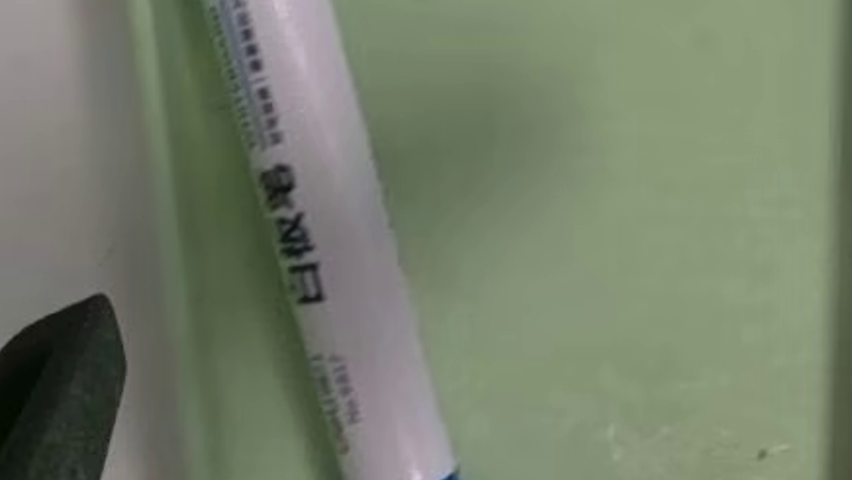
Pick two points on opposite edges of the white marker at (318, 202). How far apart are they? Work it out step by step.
Real size ≈ 1.6 cm
Opposite edges: (266, 218), (379, 185)
Size in the image = √((379 - 266)² + (218 - 185)²) = 118 px
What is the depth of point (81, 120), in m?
0.173
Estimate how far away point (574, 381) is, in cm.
19.5
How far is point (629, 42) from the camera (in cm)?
18.9
